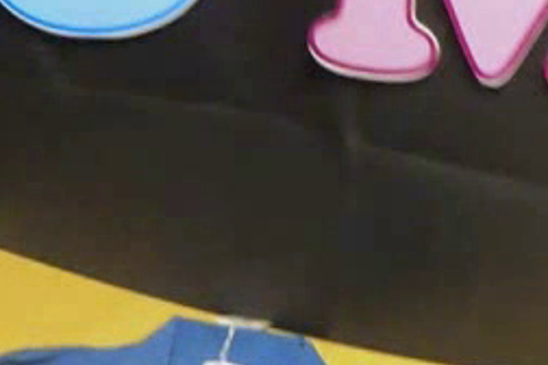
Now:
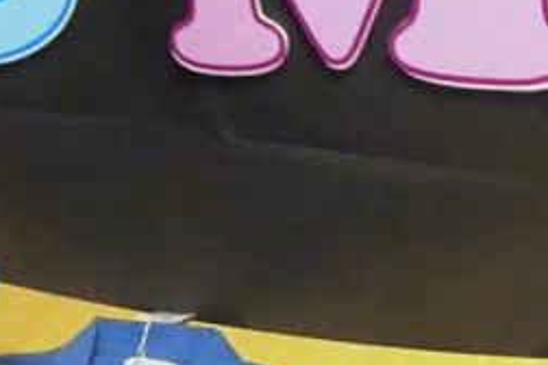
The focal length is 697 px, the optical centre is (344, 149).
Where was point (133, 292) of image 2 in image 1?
[204, 292]
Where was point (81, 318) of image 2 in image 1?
[155, 315]
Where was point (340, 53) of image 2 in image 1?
[494, 68]
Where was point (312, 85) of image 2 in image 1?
[455, 98]
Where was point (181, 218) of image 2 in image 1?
[284, 221]
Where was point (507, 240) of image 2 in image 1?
out of view
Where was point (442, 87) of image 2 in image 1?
out of view
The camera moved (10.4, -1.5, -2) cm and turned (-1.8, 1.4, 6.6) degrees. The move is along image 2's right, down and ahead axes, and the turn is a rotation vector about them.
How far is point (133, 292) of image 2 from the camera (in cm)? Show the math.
Same point in image 1: (204, 292)
Lens distortion: too large to triangulate
Estimated depth ≈ 79.3 cm
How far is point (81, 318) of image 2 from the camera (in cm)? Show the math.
Same point in image 1: (155, 315)
Lens distortion: too large to triangulate
Estimated depth ≈ 77.7 cm
